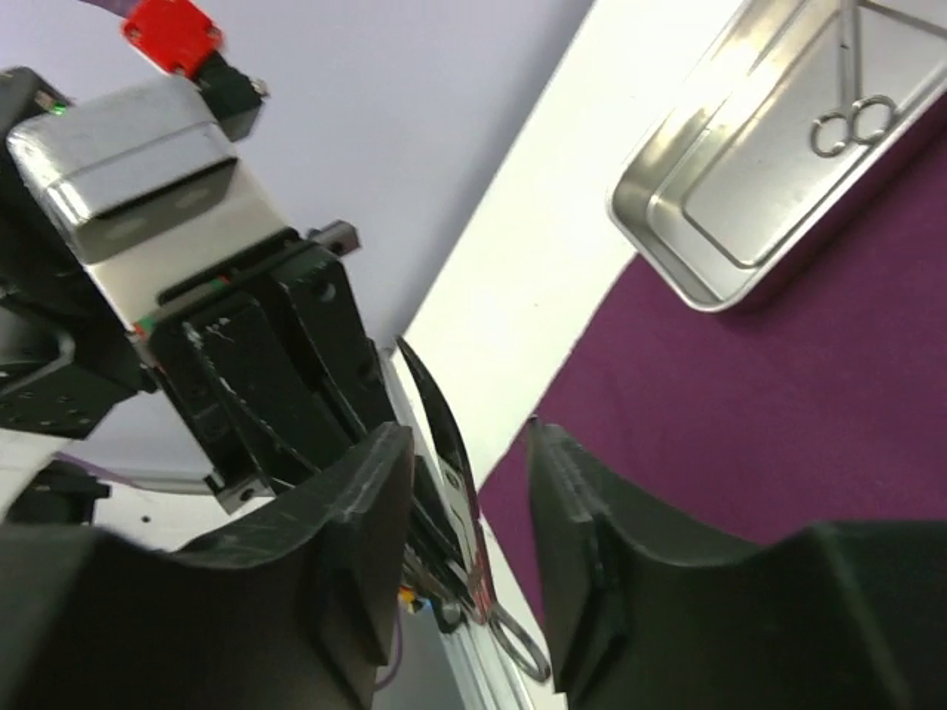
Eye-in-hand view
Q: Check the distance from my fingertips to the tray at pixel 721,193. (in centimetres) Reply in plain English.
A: The Euclidean distance from the gripper fingertips to the tray is 37.3 cm.
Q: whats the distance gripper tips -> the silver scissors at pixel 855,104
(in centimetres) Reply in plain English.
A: The Euclidean distance from the gripper fingertips to the silver scissors at pixel 855,104 is 37.4 cm.
